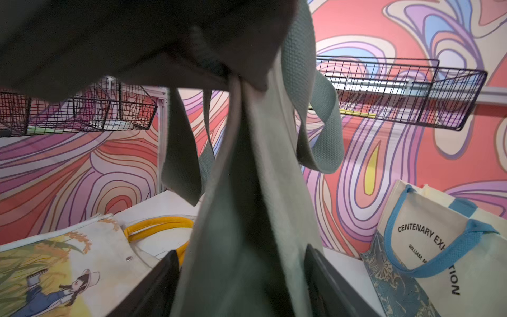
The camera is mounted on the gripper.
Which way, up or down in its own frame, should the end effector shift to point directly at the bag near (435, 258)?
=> Down.
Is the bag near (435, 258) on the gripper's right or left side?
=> Right.
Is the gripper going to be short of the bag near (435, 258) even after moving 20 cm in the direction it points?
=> No.
